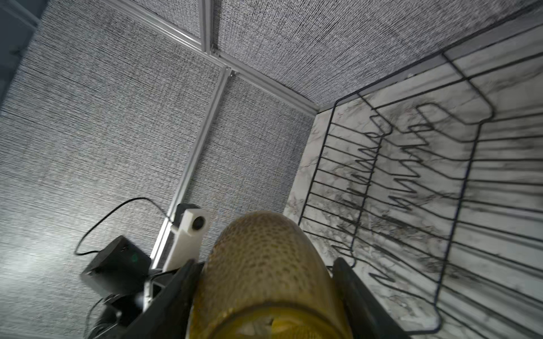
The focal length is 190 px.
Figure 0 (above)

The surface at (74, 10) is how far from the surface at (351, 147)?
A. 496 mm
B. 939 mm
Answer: B.
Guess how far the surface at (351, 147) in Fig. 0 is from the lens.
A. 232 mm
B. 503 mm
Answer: B.
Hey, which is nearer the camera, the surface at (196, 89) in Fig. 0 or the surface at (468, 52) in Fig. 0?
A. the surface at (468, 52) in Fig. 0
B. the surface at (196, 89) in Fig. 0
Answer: A.
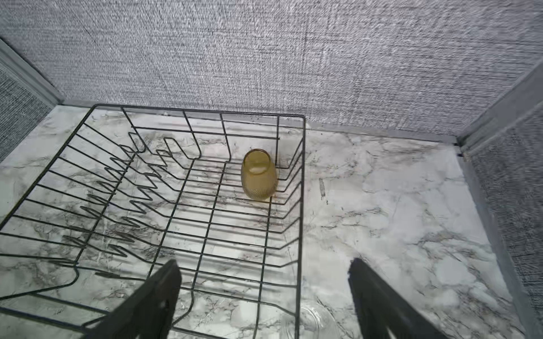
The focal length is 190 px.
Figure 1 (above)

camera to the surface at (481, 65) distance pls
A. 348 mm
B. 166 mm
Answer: A.
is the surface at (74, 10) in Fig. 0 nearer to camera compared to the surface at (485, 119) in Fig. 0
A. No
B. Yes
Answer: A.
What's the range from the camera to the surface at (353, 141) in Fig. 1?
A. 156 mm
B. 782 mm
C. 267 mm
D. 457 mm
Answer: D.
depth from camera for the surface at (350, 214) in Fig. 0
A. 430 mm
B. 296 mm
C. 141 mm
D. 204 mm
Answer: A.
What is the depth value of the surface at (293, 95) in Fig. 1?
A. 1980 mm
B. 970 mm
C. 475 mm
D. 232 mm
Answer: C.
